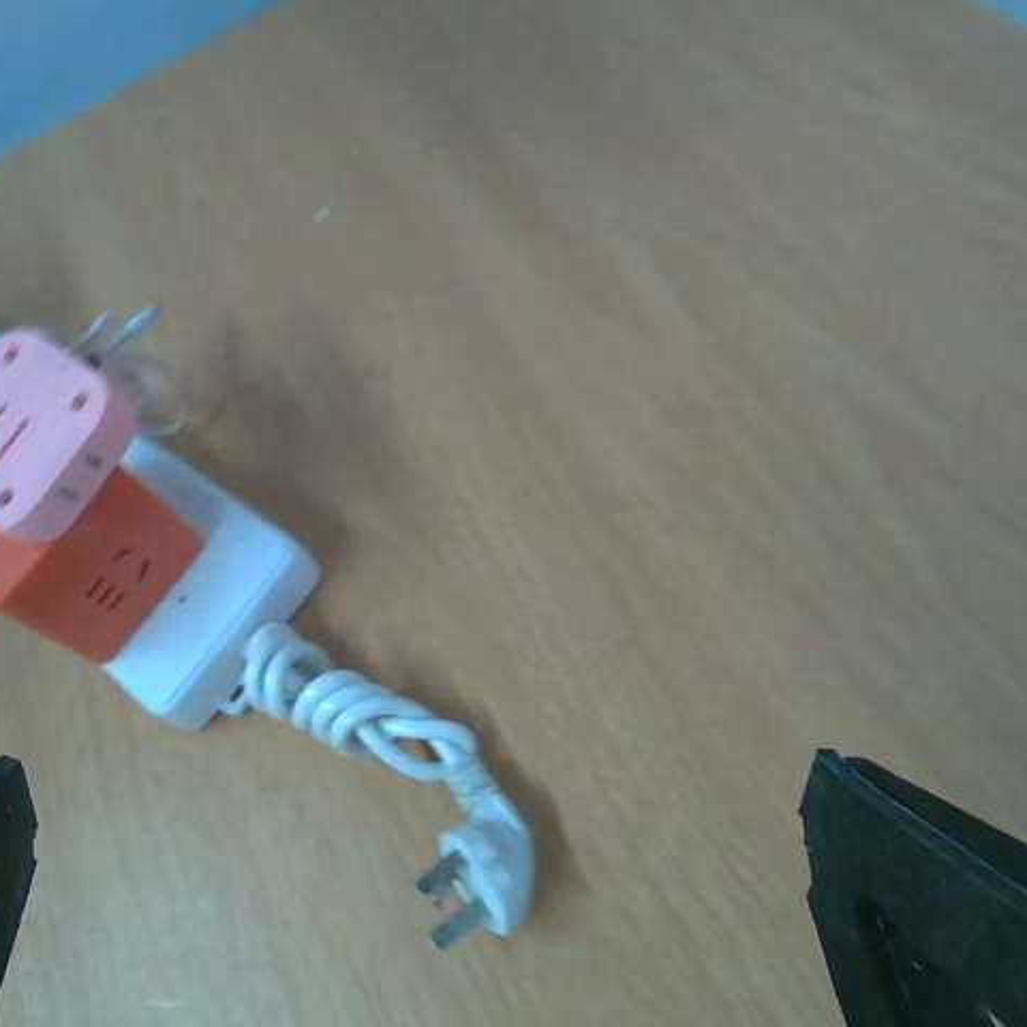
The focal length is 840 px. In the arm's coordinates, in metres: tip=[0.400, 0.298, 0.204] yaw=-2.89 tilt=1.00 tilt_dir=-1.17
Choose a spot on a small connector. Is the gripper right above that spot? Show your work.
Small connector: at (484, 865)
Spot straight below the gripper: (552, 926)
Error right in the picture: about -0.017 m
Error up in the picture: about 0.015 m
Picture right, in the arm's axes = (cos(yaw), sin(yaw)) = (cos(-2.89), sin(-2.89)) = (-0.969, -0.249)
Picture up, in the arm's axes = (-sin(yaw), cos(yaw)) = (0.249, -0.969)
Move = error right * picture right + error up * picture up = -0.017 * (-0.969, -0.249) + 0.015 * (0.249, -0.969) = (0.020, -0.010) m
Goal = tip + move = (0.400, 0.298) + (0.020, -0.010) = (0.420, 0.288) m
Length of the move = sqrt(0.020^2 + (-0.010)^2) = 0.022 m
Lined up (within 0.02 m)? 0.022 >= 0.02, so no
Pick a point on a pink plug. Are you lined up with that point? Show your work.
Pink plug: at (33, 428)
Spot straight below the gripper: (552, 926)
Error right in the picture: about -0.138 m
Error up in the picture: about 0.129 m
Picture right, in the arm's axes = (cos(yaw), sin(yaw)) = (cos(-2.89), sin(-2.89)) = (-0.969, -0.249)
Picture up, in the arm's axes = (-sin(yaw), cos(yaw)) = (0.249, -0.969)
Move = error right * picture right + error up * picture up = -0.138 * (-0.969, -0.249) + 0.129 * (0.249, -0.969) = (0.166, -0.091) m
Goal = tip + move = (0.400, 0.298) + (0.166, -0.091) = (0.566, 0.207) m
Length of the move = sqrt(0.166^2 + (-0.091)^2) = 0.189 m
Lined up (within 0.02 m)? 0.189 >= 0.02, so no
